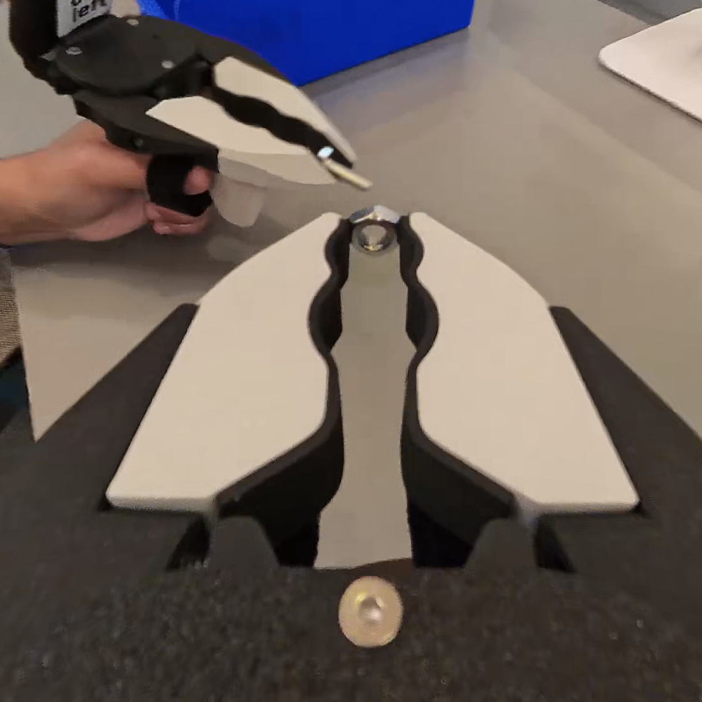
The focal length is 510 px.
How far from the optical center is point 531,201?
330 mm

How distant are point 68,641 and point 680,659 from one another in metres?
0.056

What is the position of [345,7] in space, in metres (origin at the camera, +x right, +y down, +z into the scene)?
(-0.004, -0.284, 0.378)

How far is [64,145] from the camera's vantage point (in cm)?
27.5

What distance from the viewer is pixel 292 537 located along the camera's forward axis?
245 mm

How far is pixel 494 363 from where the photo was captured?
3.26 inches

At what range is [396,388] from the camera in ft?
0.905

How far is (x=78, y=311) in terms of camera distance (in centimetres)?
32.5

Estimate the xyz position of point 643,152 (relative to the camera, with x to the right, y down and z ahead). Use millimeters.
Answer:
(215, -146, 342)

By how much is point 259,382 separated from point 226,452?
0.041ft

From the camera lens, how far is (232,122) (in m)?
0.234

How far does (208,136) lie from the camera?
22.7cm

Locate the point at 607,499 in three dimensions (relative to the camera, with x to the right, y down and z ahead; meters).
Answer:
(0.032, 0.018, 0.066)

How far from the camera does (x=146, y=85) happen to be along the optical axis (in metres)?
0.230
